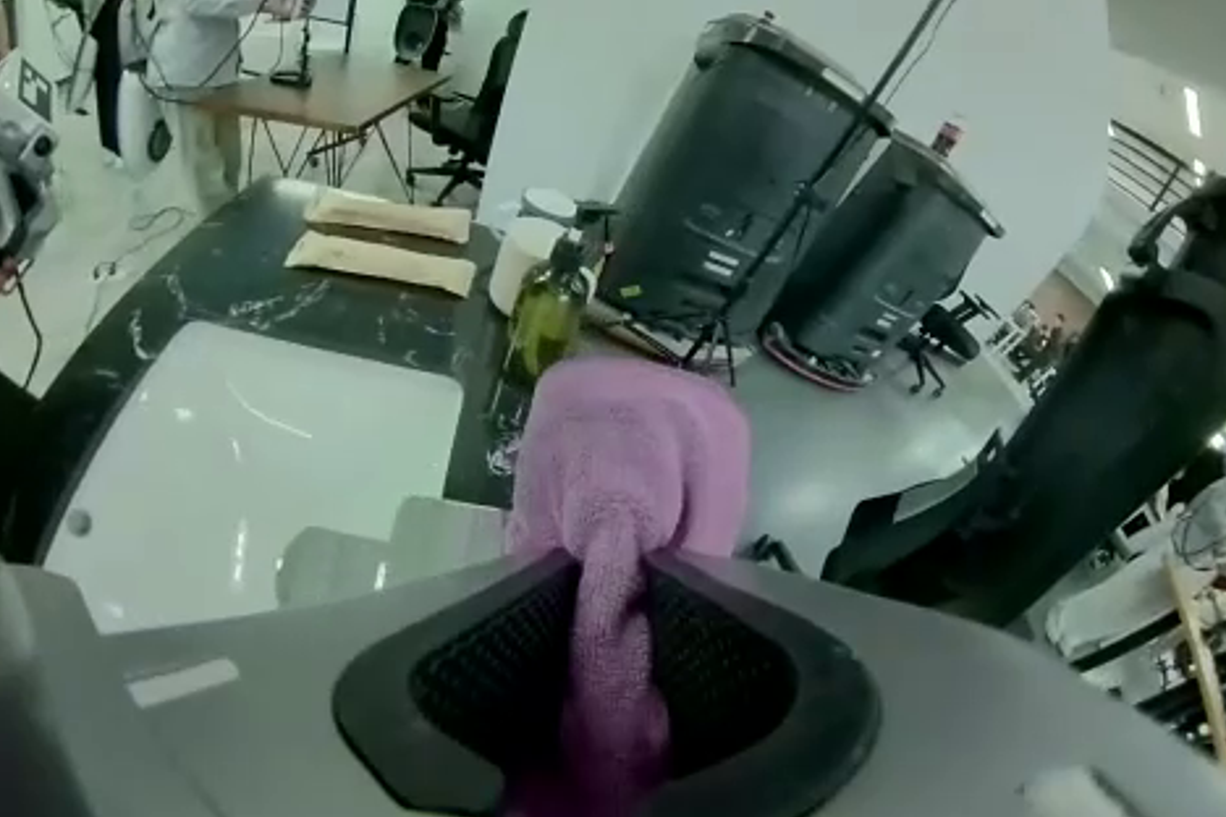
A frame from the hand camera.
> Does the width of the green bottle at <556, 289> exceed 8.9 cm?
No
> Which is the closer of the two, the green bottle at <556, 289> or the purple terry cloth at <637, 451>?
purple terry cloth
